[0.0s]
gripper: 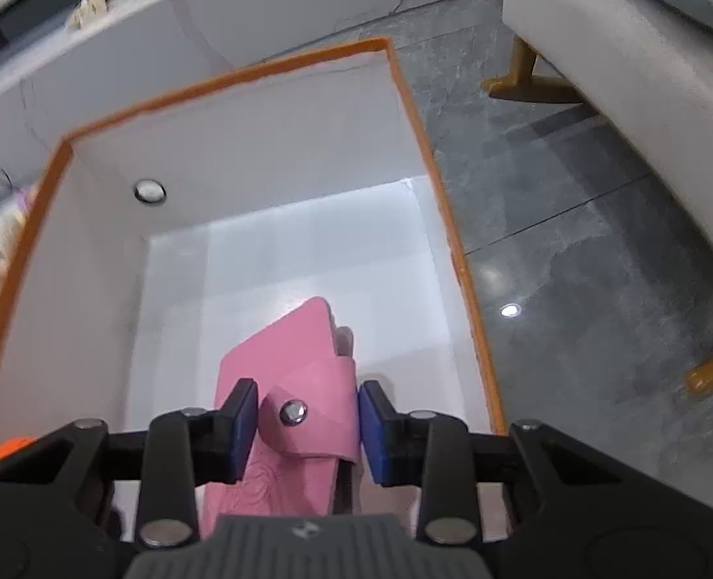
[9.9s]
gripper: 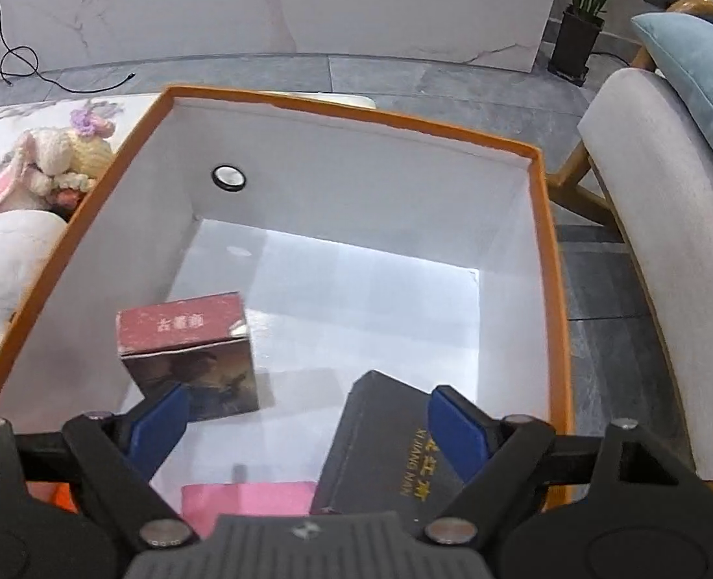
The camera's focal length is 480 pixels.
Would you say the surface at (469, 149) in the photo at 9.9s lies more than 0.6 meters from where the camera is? No.
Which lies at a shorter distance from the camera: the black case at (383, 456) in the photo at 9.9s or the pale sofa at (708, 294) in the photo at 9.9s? The black case.
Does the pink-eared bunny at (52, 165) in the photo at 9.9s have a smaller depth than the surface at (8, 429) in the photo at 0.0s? No.
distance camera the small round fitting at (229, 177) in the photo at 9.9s 0.299 meters.
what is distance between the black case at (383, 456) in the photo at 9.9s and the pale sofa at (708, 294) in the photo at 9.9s 0.440 meters.
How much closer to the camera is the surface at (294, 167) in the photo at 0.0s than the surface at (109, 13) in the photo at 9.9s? 0.711 meters.
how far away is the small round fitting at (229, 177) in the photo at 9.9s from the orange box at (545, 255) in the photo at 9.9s 0.198 meters.
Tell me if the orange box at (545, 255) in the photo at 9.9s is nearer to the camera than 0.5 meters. Yes.
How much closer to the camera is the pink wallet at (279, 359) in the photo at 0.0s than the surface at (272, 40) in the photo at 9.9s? 1.017 meters.
